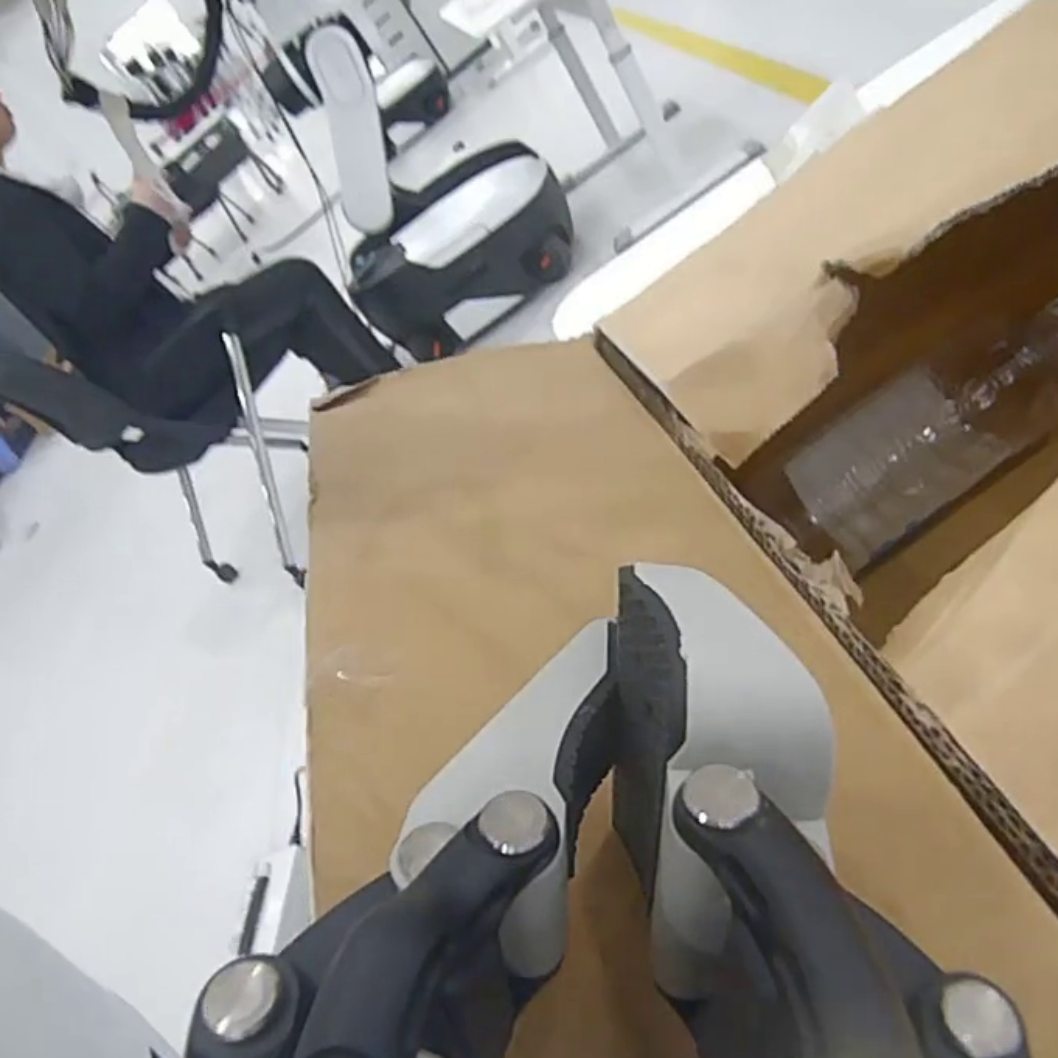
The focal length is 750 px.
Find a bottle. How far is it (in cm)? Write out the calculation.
Position in the image: (954, 417)
Opposite edges: (914, 366), (991, 471)
Apparent size = sqrt((991 - 914)**2 + (471 - 366)**2) = 130 px
True size ~ 6.2 cm
Distance from the camera = focal length * true size / apparent size = 750 * 6.2 / 130 = 35.8 cm
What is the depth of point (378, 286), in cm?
209.7
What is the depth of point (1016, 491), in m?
0.341
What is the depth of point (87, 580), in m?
2.677
